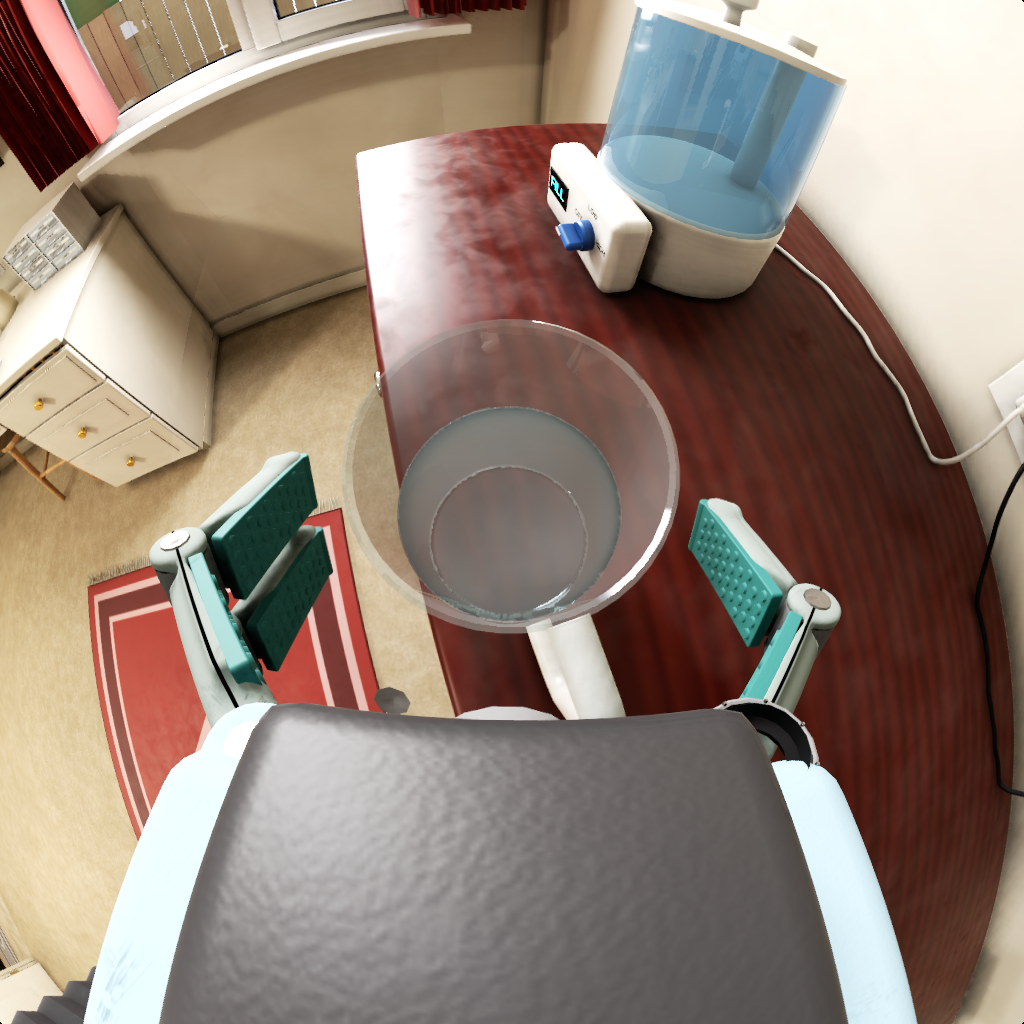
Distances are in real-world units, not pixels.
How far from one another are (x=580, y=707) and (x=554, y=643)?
0.018m

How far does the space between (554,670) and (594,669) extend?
0.094 meters

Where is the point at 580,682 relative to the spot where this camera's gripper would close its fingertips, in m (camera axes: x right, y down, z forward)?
(0.018, 0.039, -0.033)

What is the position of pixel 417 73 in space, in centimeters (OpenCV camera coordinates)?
(-25.6, -118.9, 73.0)

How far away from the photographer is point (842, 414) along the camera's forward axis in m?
0.268

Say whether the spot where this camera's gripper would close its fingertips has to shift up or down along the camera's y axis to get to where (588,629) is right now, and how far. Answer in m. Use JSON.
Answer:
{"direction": "down", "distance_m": 0.027}

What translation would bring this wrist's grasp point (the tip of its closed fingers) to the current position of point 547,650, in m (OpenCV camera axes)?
(0.017, 0.060, 0.057)

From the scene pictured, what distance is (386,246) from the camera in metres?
0.303

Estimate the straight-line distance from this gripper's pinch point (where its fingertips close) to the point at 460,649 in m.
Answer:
0.115

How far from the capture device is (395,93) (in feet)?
2.543

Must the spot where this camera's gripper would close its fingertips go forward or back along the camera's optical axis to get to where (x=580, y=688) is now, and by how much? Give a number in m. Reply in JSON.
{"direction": "back", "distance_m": 0.033}

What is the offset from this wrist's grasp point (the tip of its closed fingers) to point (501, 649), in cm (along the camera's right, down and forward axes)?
(-0.4, 7.0, 8.8)

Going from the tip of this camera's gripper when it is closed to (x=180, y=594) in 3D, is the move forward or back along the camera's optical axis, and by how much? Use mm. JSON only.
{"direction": "back", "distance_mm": 66}

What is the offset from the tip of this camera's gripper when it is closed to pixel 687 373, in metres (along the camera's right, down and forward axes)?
(0.121, -0.097, 0.138)

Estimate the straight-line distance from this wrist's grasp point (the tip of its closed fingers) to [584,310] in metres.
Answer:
0.216

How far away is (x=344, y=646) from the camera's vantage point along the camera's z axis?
109.9 cm

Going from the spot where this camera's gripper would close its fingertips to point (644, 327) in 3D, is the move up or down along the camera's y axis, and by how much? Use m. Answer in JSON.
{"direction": "up", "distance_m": 0.133}

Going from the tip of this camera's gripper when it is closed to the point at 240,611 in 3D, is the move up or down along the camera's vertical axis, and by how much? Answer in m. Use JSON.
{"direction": "down", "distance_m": 0.024}

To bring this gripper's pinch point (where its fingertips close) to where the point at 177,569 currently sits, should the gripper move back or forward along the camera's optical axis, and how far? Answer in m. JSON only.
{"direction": "back", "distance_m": 0.062}

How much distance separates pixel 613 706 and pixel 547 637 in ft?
0.311
